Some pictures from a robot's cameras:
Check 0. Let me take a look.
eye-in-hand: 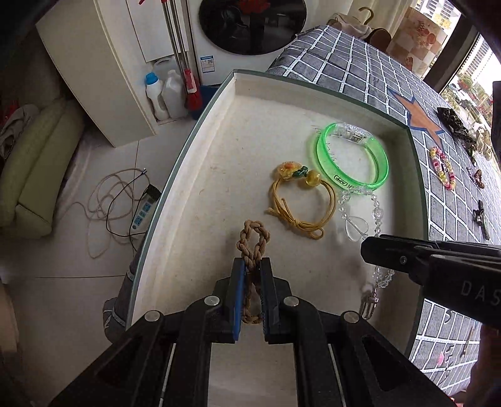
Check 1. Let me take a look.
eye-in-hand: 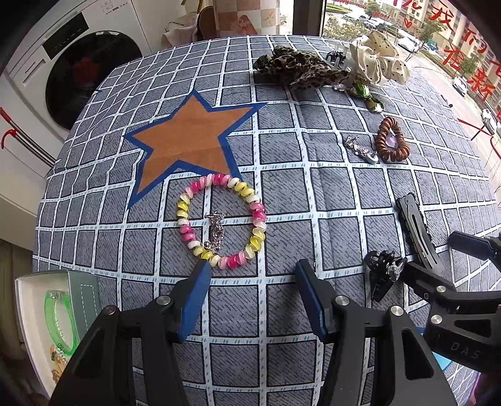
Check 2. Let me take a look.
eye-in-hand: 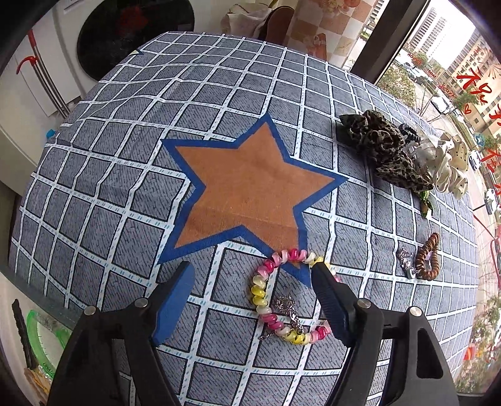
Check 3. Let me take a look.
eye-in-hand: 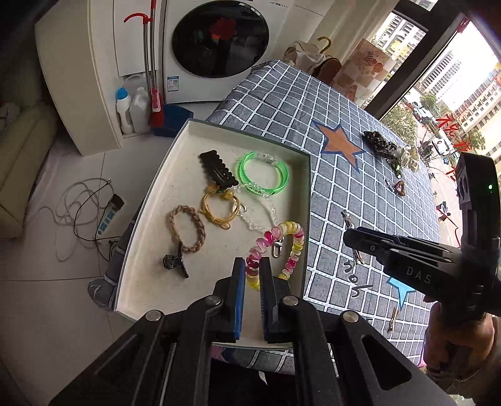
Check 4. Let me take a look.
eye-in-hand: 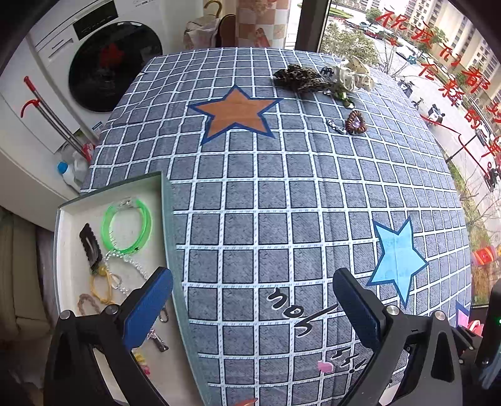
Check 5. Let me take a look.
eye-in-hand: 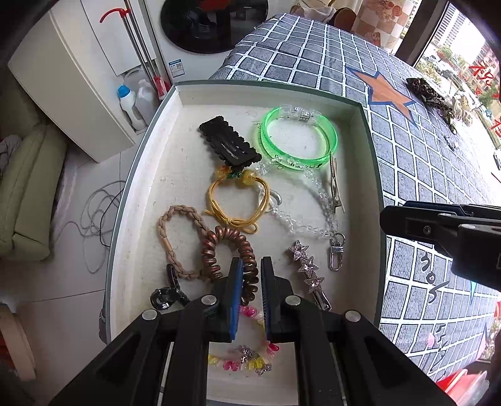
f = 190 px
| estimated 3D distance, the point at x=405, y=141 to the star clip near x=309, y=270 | 23 cm |
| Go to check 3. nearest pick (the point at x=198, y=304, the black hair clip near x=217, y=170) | The point at x=198, y=304 |
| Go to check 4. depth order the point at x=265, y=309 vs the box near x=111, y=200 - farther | The box near x=111, y=200 |
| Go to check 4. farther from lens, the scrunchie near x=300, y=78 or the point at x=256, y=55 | The point at x=256, y=55 |
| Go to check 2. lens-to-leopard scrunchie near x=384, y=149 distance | 15 cm |
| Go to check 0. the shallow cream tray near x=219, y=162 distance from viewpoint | 16 cm |
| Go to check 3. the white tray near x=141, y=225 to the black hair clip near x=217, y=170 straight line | 13 cm |
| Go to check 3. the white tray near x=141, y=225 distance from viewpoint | 21 cm |
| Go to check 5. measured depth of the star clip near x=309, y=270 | 14 cm |
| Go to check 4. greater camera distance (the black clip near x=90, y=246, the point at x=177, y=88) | The point at x=177, y=88 |
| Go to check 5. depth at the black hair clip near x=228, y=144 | 17 cm |
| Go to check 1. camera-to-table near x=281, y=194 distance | 15 cm |
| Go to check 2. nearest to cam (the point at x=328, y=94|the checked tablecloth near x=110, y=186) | The checked tablecloth near x=110, y=186 |
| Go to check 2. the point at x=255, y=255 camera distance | 13 cm |
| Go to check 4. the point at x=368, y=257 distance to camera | 21 cm |
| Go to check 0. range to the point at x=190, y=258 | 14 cm |
